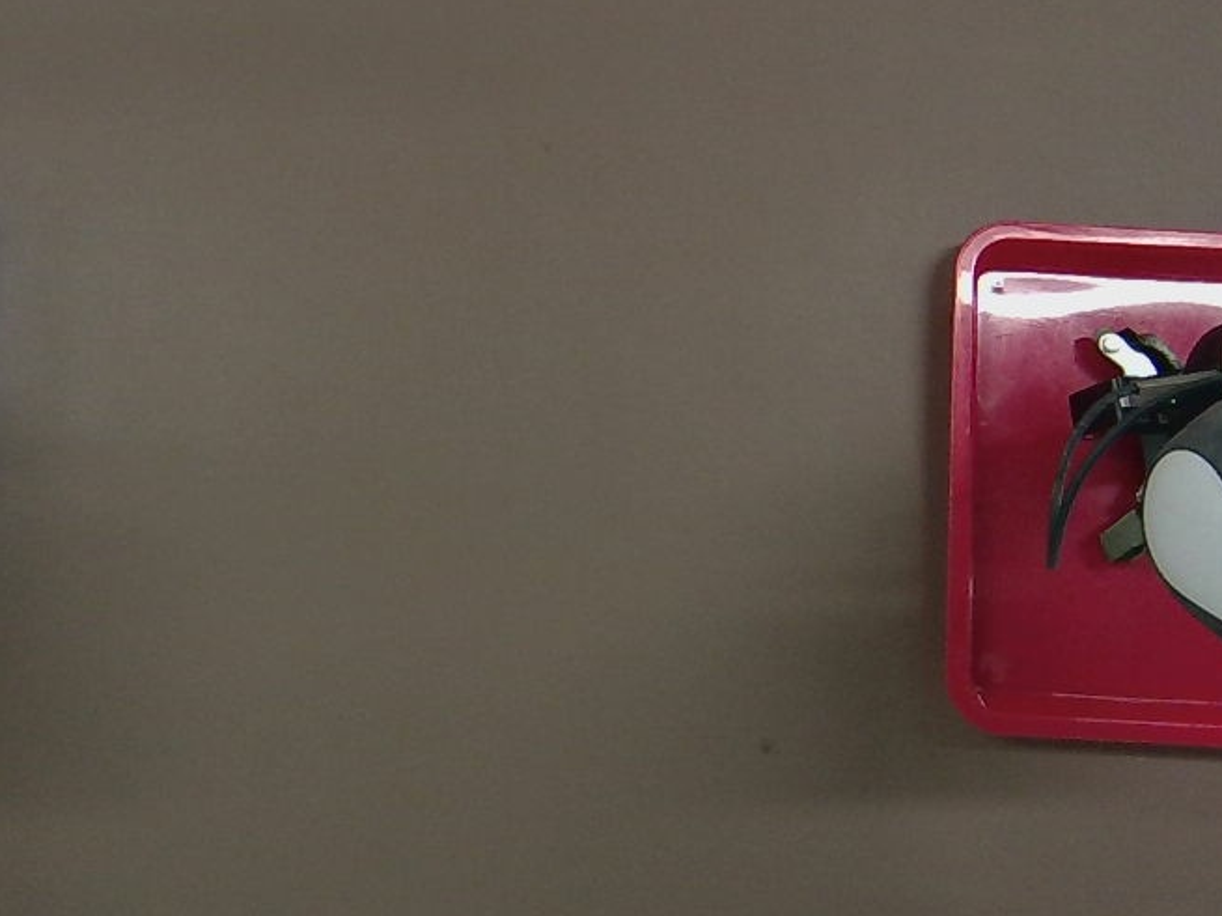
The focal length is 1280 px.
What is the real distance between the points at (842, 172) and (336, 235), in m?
0.349
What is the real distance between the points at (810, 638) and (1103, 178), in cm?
37.6
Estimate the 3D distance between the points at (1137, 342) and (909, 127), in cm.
20.8
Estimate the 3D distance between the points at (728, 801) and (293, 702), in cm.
29.2
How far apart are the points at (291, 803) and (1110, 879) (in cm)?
53.2
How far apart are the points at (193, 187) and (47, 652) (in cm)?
32.6
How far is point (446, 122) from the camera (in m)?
0.881
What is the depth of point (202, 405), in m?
0.858
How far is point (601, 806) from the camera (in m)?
0.833
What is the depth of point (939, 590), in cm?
83.9
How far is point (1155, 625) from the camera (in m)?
0.841
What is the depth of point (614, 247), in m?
0.875
